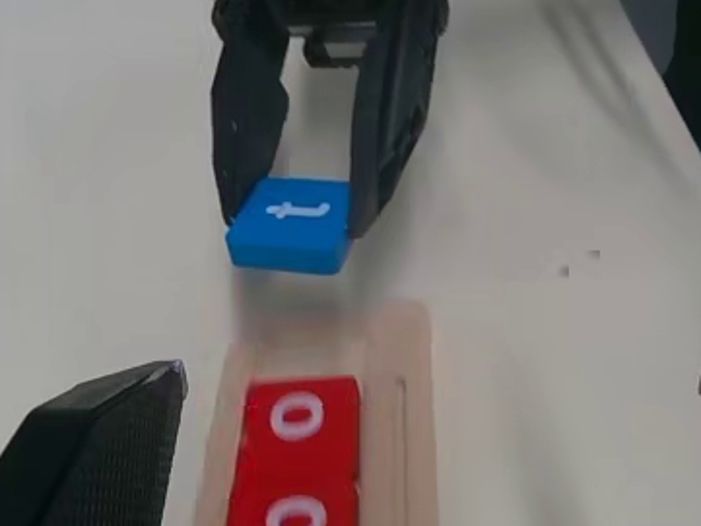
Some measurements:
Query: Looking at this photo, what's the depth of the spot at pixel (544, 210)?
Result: Approximately 264mm
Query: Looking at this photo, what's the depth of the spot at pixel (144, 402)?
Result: Approximately 90mm
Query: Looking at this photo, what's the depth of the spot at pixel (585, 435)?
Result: Approximately 195mm
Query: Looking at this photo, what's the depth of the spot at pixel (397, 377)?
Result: Approximately 220mm
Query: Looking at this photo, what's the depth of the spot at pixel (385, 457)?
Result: Approximately 198mm
